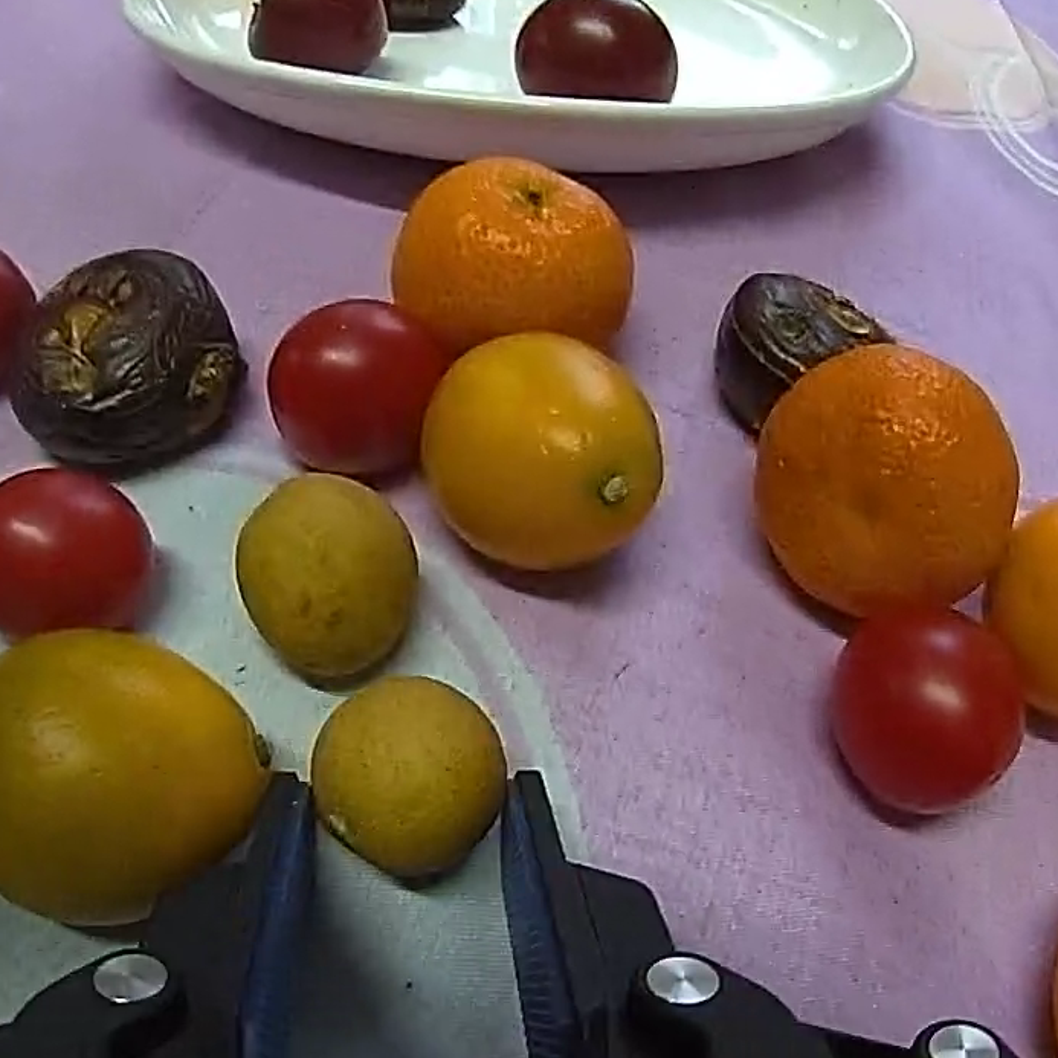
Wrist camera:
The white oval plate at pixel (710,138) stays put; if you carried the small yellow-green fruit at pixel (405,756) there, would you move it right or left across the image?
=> right
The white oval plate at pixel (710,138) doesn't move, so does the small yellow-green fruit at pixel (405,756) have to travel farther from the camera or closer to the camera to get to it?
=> farther
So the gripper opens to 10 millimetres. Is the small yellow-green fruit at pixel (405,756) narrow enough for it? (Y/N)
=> N
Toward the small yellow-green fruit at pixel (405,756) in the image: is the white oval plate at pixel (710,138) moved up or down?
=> down
